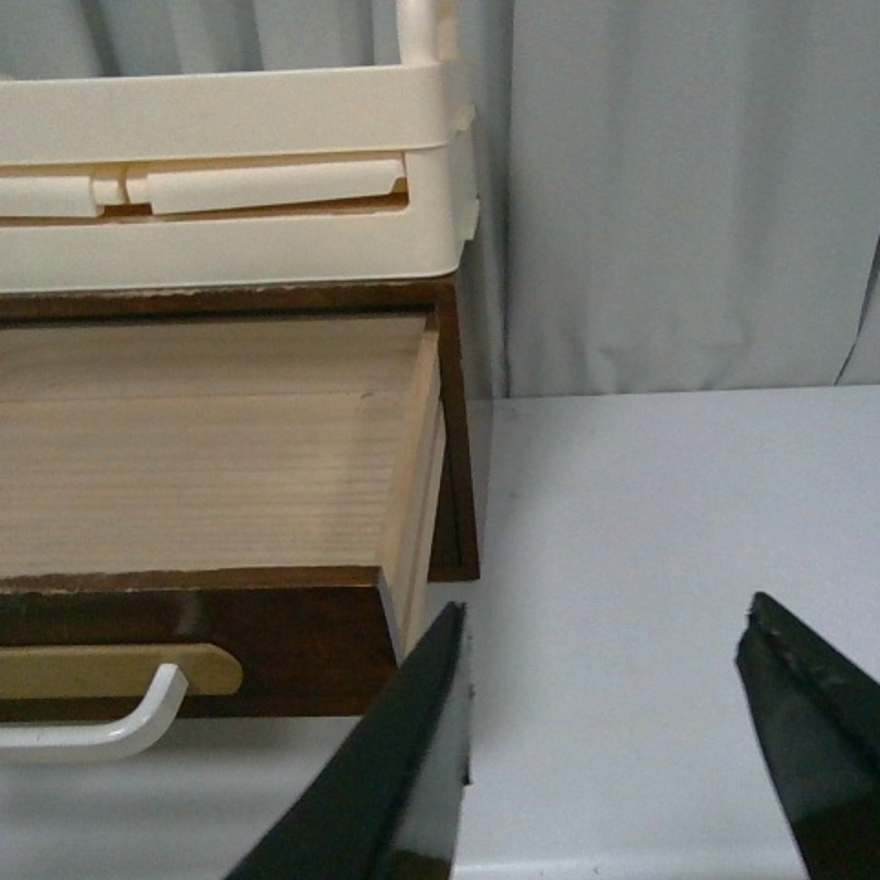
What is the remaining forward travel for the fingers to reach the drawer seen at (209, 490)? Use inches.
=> 10in
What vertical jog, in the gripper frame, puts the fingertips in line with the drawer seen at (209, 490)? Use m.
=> 0.15m down
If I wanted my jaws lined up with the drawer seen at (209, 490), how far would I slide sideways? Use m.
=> 0.17m left
